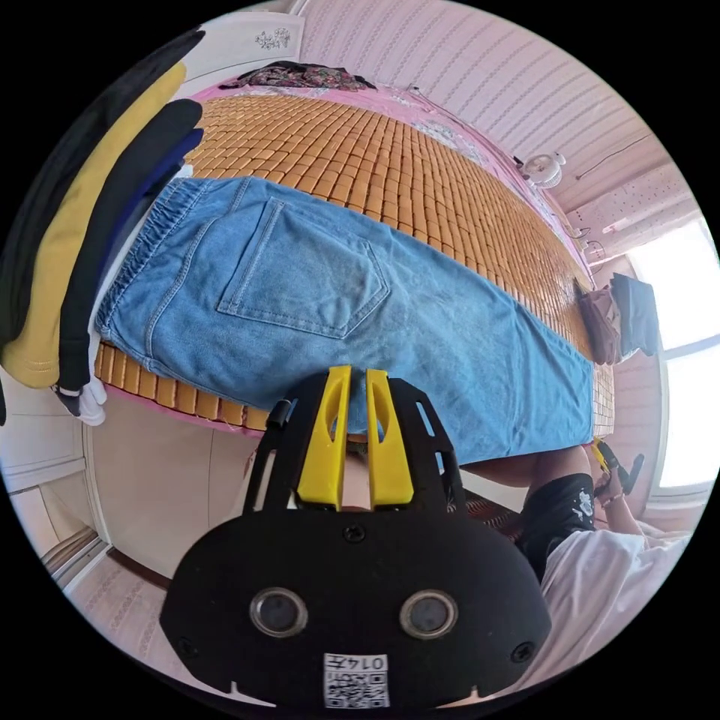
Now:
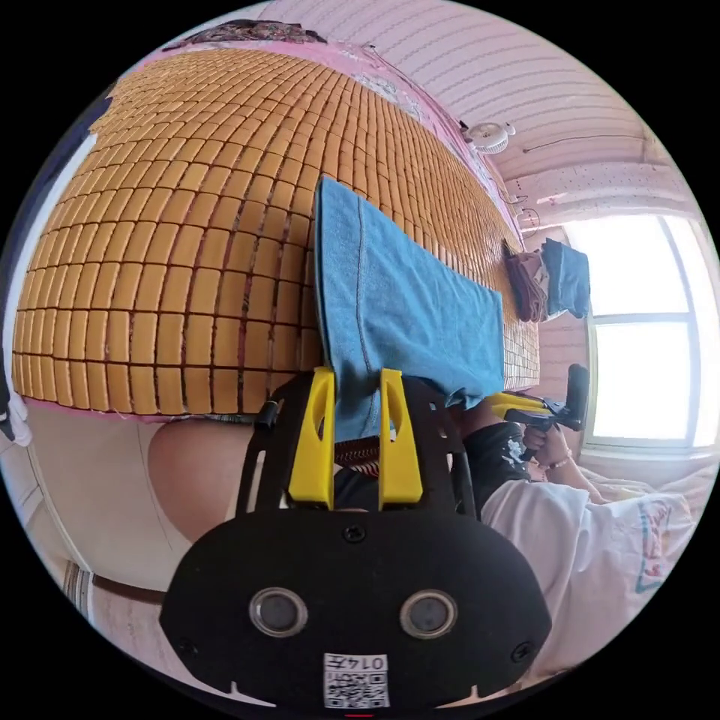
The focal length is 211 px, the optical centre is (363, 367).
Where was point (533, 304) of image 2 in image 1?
[607, 345]
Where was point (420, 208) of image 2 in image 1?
[498, 257]
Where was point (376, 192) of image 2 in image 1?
[460, 245]
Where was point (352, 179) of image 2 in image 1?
[440, 235]
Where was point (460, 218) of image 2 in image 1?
[533, 262]
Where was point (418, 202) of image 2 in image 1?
[496, 251]
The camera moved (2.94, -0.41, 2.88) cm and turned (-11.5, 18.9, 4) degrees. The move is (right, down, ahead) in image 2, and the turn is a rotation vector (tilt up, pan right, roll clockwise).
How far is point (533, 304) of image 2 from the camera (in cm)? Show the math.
Same point in image 1: (607, 345)
Lens distortion: too large to triangulate
Estimated depth ≈ 63.9 cm
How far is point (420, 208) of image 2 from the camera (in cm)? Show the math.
Same point in image 1: (498, 257)
Lens distortion: too large to triangulate
Estimated depth ≈ 33.9 cm
